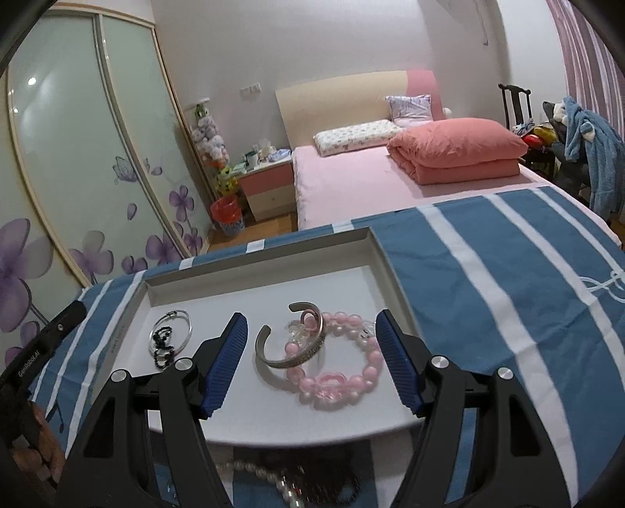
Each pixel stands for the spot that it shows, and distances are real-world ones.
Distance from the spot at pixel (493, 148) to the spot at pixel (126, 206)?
1.927 m
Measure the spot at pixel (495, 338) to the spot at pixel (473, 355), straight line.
0.028 m
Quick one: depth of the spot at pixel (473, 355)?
0.148 m
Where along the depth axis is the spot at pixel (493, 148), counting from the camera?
0.817 m
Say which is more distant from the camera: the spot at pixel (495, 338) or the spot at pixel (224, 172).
the spot at pixel (224, 172)
